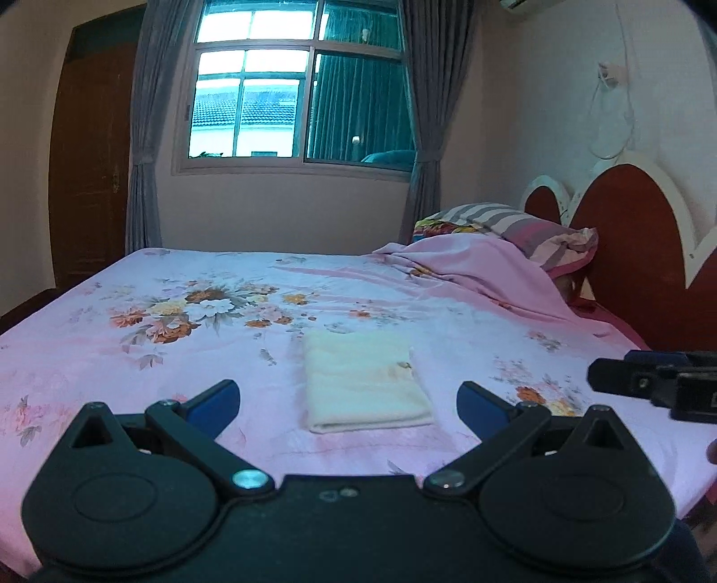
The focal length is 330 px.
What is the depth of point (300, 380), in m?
0.526
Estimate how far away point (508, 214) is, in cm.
116.3
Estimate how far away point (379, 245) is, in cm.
216.3
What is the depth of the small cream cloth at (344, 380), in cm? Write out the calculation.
Physical size ≈ 17.6 cm
Edges: (305, 382), (414, 377)
Apparent size = √((414 - 305)² + (382 - 377)²) = 109 px
Distance from the camera = focal length · physical size / apparent size = 330 · 17.6 / 109 = 53.3 cm
